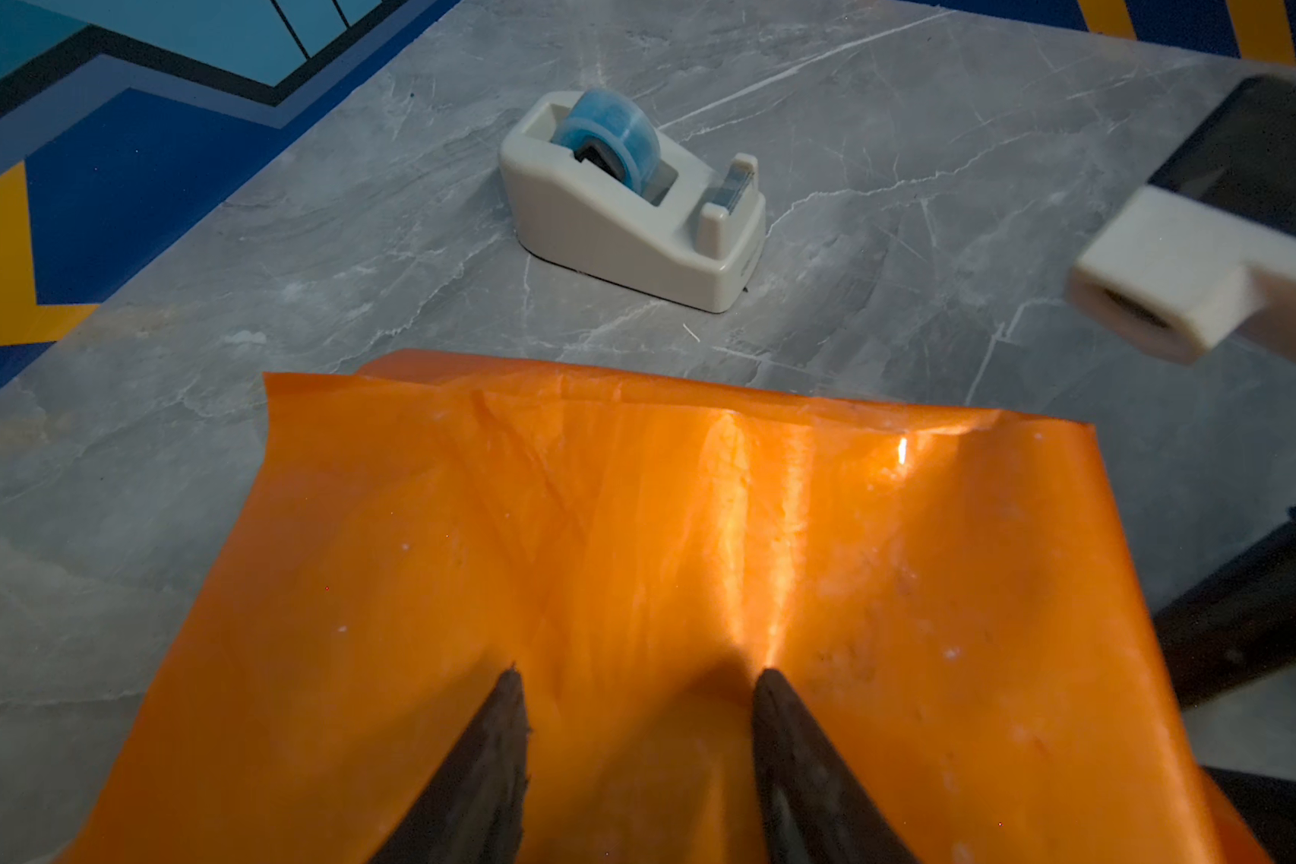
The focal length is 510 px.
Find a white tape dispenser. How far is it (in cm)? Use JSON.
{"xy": [625, 211], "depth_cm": 21.4}
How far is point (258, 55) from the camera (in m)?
0.319
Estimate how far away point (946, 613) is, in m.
0.099
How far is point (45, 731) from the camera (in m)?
0.178
